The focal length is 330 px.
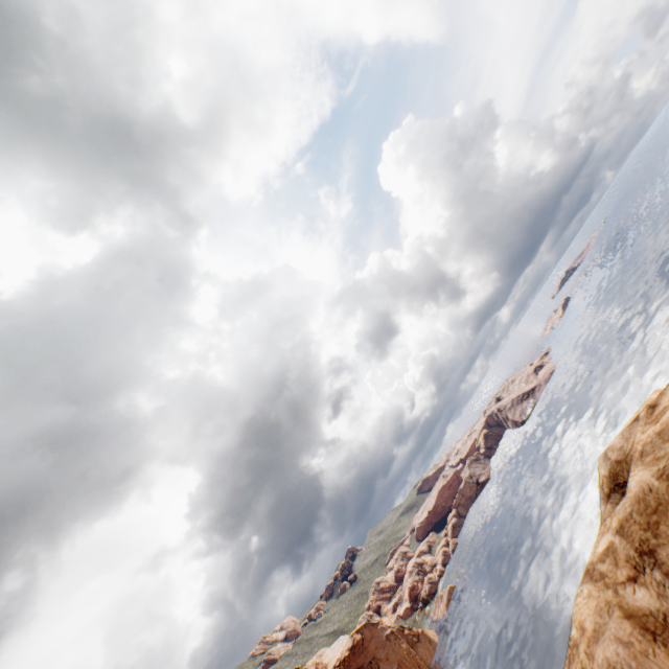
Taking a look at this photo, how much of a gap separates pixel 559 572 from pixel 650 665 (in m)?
76.7

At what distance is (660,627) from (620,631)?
0.35 metres

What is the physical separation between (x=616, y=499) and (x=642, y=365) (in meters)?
93.0

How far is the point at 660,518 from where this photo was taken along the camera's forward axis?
331cm

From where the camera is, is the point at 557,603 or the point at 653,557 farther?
the point at 557,603

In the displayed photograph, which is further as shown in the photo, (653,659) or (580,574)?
(580,574)

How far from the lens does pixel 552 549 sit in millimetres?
64312

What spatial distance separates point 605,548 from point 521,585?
8682cm

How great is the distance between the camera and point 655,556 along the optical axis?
125 inches

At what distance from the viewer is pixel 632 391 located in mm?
70000

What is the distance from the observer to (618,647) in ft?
9.93

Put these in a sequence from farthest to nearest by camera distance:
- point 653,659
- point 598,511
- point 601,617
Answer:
1. point 598,511
2. point 601,617
3. point 653,659

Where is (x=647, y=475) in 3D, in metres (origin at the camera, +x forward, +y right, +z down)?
(3.62, 3.39, 1.52)

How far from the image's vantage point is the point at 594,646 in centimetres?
326

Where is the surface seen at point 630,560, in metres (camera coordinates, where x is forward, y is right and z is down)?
(3.36, 2.98, 2.28)

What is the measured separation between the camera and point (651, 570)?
3148 millimetres

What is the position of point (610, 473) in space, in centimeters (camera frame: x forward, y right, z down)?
(484, 400, 200)

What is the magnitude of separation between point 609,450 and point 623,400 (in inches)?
3494

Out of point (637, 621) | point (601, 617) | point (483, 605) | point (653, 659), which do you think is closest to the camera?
point (653, 659)

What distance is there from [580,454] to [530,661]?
41962 millimetres

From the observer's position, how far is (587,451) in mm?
73375

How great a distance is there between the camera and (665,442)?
362 cm

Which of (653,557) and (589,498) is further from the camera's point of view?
(589,498)
